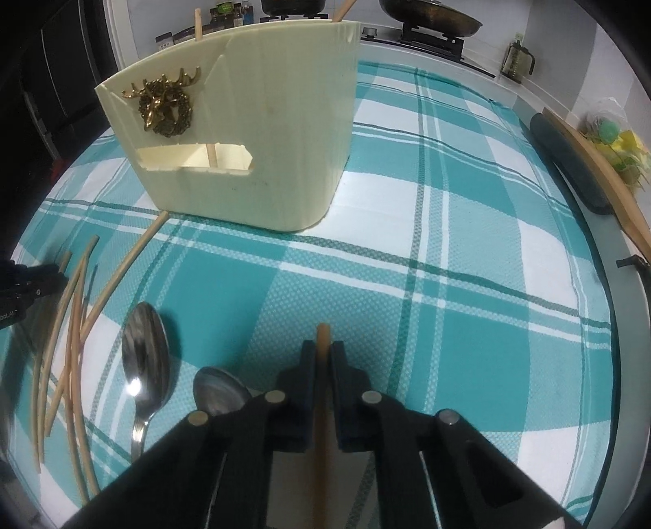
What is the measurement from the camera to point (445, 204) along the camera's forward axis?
17.5 cm

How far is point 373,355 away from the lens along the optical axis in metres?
0.125

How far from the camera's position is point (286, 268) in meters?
0.149

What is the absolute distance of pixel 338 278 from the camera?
0.478 ft

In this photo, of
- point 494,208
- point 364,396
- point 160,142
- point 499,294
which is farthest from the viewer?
point 494,208

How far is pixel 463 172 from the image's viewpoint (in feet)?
0.650

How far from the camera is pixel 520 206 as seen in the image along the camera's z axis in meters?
0.182

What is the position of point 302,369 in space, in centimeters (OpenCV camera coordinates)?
(-0.7, 3.5, 9.6)

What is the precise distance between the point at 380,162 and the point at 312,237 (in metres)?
0.104

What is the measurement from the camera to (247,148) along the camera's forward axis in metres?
0.105

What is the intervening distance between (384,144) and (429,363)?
20.1cm

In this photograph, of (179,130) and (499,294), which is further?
(499,294)

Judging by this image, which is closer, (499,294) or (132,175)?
(499,294)

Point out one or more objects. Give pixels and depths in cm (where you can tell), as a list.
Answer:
- pan (431,15)
- spoons (144,359): 10.1 cm
- cream utensil holder (252,134): 9.7 cm
- single chopstick (323,333): 12.7 cm
- dark roll (569,162)

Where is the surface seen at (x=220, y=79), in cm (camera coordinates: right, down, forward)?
(-4.2, -8.3, 7.1)

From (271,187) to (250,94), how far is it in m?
0.055

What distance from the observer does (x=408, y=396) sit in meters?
0.114

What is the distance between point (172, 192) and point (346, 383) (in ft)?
0.540
